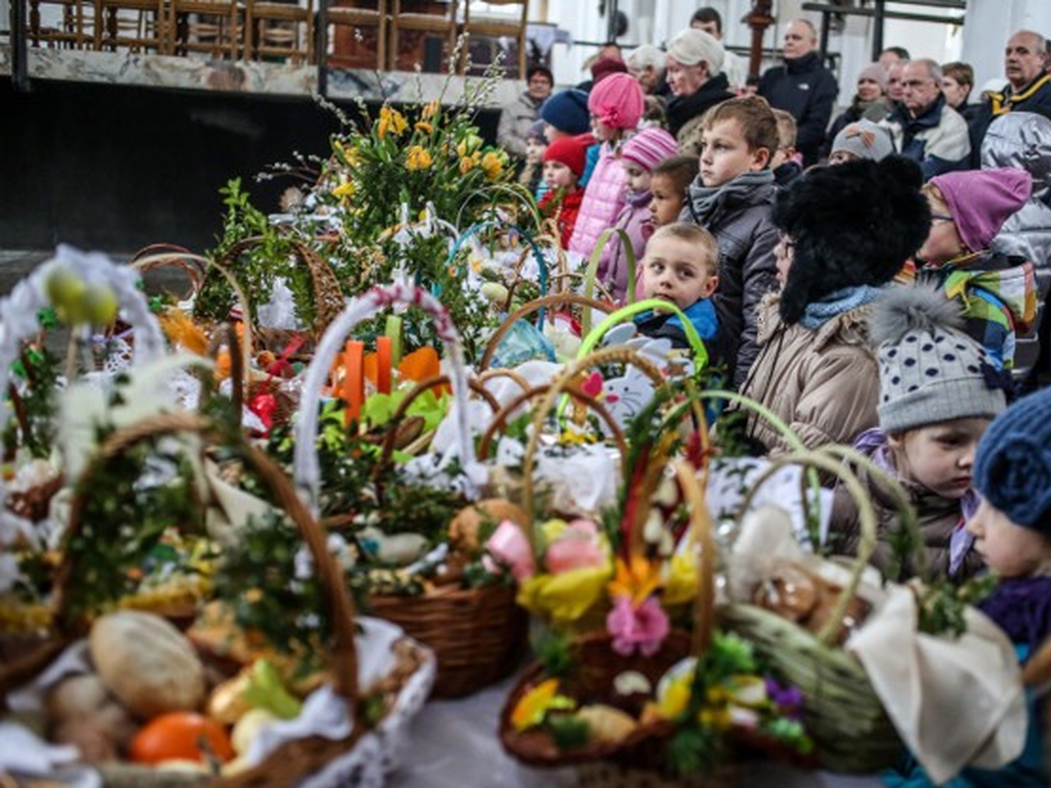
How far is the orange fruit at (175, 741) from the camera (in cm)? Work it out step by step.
Edge pixels: (131, 739), (230, 737)
Actual size ≈ 9.9 cm
Size in pixels = √((230 - 131)² + (739 - 737)²) = 99 px
Focal length ≈ 1230 px
Depth = focal length × actual size / size in pixels = 1230 × 9.9 / 99 = 123.0 cm
